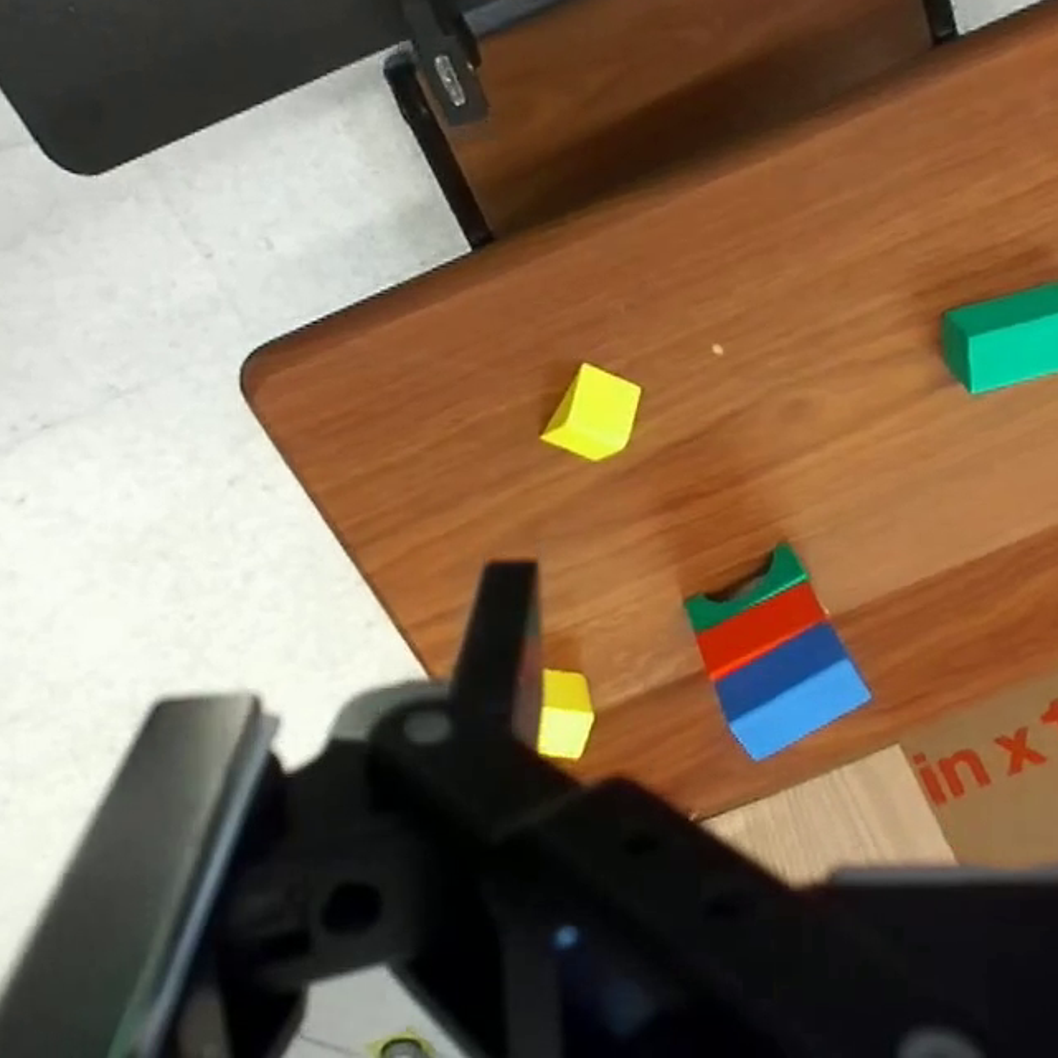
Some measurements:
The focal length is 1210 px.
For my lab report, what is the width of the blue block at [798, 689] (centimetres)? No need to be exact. About 4 cm
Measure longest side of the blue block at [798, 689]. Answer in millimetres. About 63 mm
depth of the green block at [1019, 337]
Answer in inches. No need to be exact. About 21 in
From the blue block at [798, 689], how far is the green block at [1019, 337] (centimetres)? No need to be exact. About 18 cm
